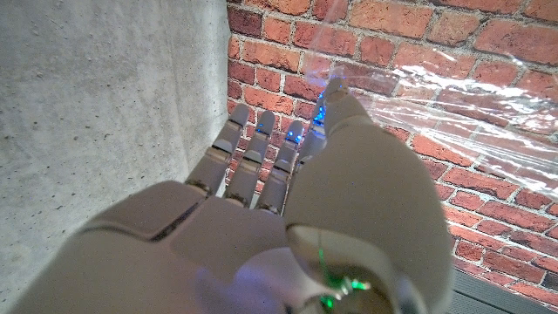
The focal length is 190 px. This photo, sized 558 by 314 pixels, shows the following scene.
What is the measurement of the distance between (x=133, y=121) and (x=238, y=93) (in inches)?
13.39

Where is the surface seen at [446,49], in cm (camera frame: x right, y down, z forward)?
(40.8, -26.2, 48.1)

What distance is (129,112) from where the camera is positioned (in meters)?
0.491

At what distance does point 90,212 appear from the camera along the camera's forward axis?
468mm

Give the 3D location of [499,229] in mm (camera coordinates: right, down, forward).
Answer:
(753, 212, 674)

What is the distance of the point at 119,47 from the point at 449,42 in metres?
0.770

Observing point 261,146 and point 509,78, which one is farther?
point 509,78

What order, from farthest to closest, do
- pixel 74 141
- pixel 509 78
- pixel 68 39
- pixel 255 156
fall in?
pixel 509 78 > pixel 74 141 > pixel 68 39 > pixel 255 156

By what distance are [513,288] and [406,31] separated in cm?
102.0

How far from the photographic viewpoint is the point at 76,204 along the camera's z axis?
0.435m

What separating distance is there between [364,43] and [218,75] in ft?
1.798

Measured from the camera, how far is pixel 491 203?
63.5cm

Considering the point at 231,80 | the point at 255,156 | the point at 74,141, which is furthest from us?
the point at 231,80

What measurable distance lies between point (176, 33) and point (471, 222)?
1129 mm

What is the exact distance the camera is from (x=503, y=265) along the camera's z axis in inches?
29.01

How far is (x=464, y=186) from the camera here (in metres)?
0.633

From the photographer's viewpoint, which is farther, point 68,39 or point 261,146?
point 68,39

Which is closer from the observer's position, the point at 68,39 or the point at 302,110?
the point at 68,39

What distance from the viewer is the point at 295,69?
616mm

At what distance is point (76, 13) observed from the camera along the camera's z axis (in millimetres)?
352

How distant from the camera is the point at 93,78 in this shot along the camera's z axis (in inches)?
15.85

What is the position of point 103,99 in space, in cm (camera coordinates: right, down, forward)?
(-39.6, -13.0, 42.8)

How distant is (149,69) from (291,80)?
0.400 m
